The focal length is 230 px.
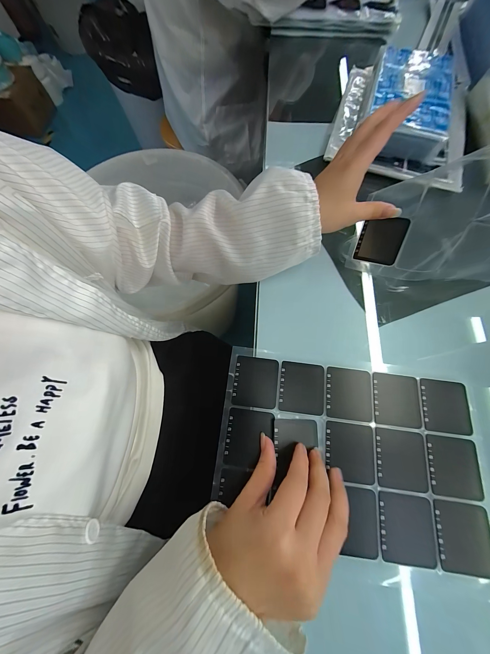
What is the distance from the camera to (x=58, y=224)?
19.9 cm

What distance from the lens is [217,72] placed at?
62.7 centimetres

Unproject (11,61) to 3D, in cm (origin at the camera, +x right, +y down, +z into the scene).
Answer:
(-138.0, -157.2, 135.5)

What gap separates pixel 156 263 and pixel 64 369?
0.583 ft

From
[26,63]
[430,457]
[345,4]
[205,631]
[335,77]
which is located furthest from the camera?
[26,63]

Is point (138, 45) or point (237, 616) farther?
point (138, 45)

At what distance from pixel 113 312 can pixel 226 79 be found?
793mm

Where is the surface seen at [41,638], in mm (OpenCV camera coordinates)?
(-150, 229, 169)

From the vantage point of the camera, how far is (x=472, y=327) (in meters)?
0.340

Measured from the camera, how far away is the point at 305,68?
21.79 inches

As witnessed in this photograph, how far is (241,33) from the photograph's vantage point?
0.614 meters

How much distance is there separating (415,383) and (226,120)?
34.29 inches

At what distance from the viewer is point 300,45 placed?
0.508 m

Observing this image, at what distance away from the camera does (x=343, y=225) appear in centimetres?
26.9

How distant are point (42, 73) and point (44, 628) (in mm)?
2477

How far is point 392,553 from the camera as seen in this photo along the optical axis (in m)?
0.213

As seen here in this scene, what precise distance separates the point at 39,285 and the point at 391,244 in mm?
365

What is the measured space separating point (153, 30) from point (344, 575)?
1.276 metres

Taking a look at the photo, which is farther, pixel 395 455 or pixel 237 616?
pixel 395 455

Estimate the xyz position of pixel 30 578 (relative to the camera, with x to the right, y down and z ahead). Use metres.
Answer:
(-0.155, 0.182, 0.166)

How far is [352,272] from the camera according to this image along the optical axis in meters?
0.306

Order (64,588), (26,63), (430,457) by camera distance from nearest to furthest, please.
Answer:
(64,588) < (430,457) < (26,63)

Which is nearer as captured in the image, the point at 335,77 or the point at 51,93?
the point at 335,77
